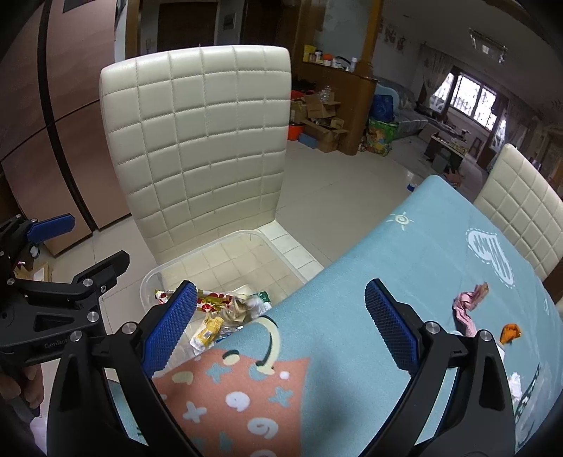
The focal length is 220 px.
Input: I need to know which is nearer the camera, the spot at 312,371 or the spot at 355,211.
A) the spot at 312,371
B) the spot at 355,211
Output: A
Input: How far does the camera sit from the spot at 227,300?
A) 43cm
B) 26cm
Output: A
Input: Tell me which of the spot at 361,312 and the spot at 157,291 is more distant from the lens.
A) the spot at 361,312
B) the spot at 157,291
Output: B
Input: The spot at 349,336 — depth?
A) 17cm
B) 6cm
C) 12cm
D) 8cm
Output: A
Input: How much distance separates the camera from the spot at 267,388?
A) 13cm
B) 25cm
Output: A
